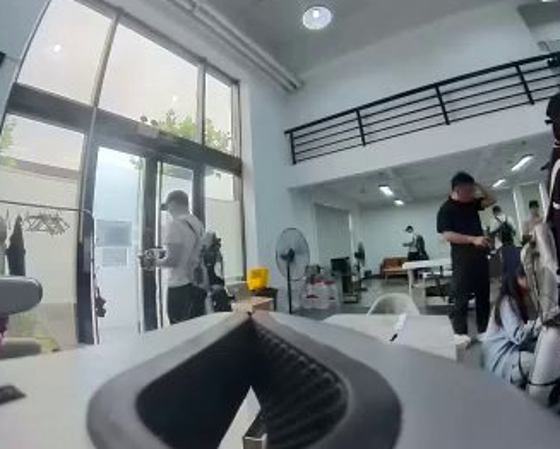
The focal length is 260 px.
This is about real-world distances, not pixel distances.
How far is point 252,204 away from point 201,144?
50.87 inches

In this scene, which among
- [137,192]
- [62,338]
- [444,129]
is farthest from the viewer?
[444,129]

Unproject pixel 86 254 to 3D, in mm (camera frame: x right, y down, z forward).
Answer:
(-1940, 355, 2224)

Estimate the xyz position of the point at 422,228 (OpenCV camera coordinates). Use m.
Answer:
(3.712, 0.175, 6.416)

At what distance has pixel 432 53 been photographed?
3703 millimetres

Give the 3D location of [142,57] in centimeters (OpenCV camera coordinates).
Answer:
(-193.4, -234.6, 289.9)

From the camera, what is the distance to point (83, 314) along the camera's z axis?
215.5 centimetres

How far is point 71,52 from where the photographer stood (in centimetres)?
205.6

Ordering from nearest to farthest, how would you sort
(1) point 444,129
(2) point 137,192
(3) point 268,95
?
(2) point 137,192 → (1) point 444,129 → (3) point 268,95

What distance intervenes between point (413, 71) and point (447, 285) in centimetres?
360.0

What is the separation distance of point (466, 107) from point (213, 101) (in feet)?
14.139

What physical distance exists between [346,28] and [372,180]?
10.886 feet

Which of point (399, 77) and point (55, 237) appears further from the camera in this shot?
point (399, 77)

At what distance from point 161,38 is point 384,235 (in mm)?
6736

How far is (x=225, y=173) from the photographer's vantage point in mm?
4222

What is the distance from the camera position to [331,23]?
462.5cm

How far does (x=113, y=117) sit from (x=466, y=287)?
4.499 metres

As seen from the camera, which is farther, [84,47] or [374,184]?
[374,184]

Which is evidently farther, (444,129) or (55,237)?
(444,129)

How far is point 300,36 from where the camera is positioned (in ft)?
16.003

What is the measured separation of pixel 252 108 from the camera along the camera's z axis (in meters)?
4.500

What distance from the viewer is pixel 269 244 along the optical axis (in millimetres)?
4478

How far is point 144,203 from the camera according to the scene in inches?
112.54
